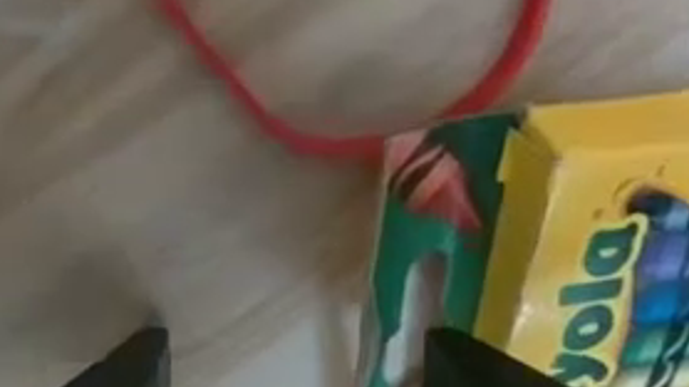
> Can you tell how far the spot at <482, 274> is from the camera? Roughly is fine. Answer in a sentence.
The scene depth at the spot at <482, 274> is 11 cm.
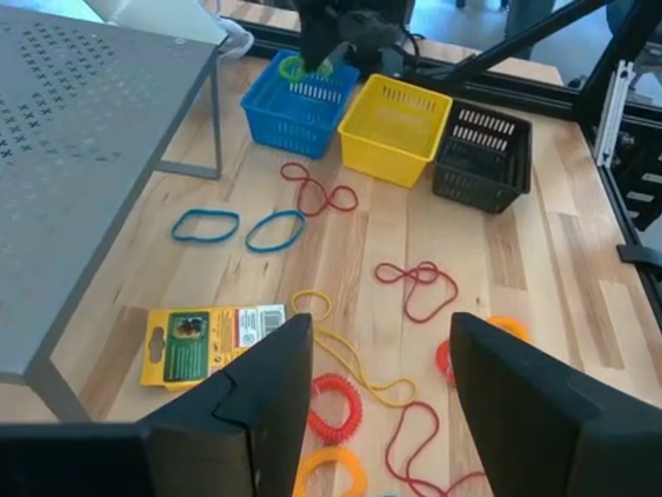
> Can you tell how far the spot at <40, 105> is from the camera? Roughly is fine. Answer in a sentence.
The scene depth at the spot at <40, 105> is 32 cm.
